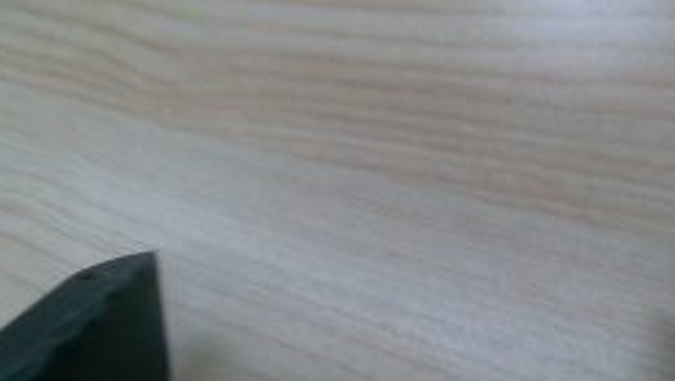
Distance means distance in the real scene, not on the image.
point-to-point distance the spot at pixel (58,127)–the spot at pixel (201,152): 31 millimetres.
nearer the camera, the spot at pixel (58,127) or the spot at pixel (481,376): The spot at pixel (481,376).
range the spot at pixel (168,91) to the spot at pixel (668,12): 112 millimetres.
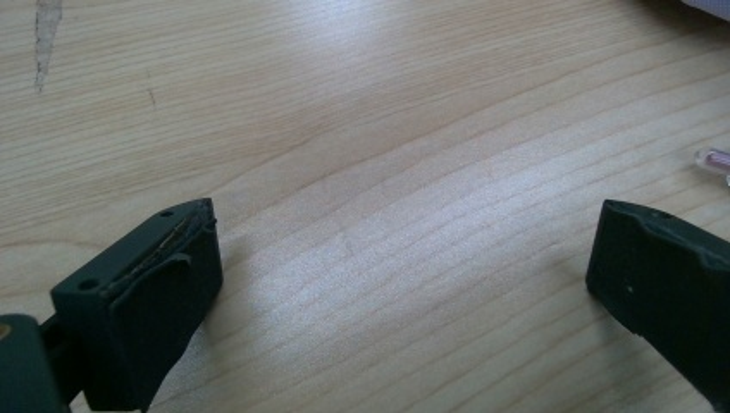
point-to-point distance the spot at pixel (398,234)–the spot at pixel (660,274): 56 millimetres.
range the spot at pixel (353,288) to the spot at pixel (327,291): 7 millimetres.
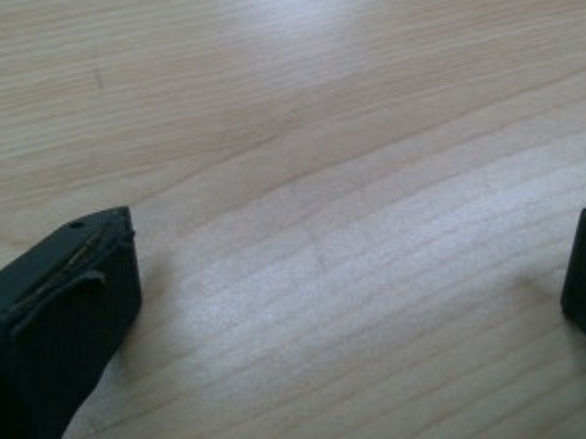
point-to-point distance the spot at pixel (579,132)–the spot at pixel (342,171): 64 millimetres.
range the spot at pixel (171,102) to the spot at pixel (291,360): 76 millimetres.
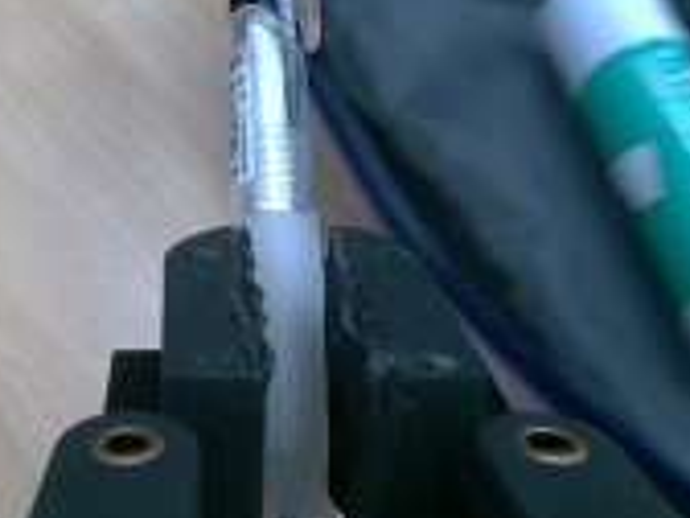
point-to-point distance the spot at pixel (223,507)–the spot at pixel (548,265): 120 millimetres.
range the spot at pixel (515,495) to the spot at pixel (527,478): 2 millimetres.
